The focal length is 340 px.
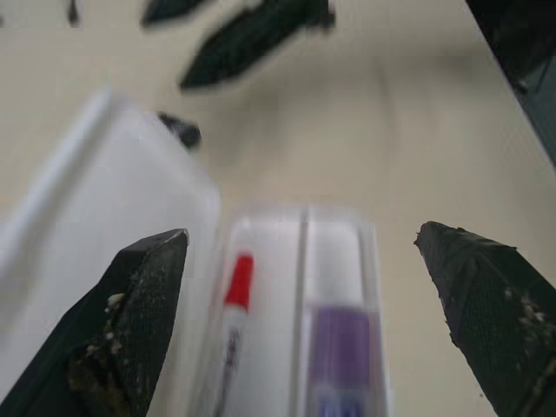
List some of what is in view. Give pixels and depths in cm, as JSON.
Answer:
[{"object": "red marker", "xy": [234, 291], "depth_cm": 18.0}]

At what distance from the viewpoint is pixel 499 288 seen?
0.223 ft

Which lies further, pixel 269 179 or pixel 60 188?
pixel 269 179

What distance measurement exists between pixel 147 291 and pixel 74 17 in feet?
1.420

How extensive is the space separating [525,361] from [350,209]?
6.40 inches

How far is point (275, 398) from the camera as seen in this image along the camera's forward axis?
0.160 m

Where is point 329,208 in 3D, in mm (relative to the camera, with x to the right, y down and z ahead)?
(33, -1, 222)

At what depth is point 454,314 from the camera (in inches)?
3.31

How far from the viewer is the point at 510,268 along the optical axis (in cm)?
7.0

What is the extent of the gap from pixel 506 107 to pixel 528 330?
28.6 cm

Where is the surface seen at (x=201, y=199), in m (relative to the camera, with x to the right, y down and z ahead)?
(-0.045, -0.006, 0.203)

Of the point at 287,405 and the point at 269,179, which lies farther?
the point at 269,179

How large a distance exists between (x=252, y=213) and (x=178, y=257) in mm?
123

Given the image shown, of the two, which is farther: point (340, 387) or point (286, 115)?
point (286, 115)

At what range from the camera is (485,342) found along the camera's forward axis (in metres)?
0.073

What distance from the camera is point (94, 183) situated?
13.1 centimetres

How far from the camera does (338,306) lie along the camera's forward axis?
0.184m

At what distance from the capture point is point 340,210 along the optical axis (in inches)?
8.72
